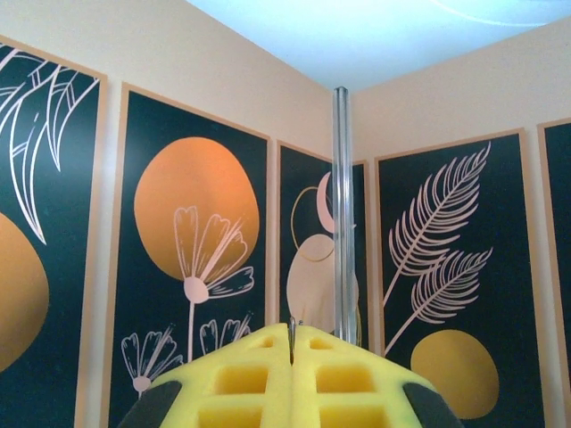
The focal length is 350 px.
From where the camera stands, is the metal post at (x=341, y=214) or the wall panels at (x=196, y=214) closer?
The wall panels.

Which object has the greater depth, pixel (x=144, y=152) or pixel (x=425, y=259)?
Pixel (x=425, y=259).

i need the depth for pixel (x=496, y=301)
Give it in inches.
27.9 inches.

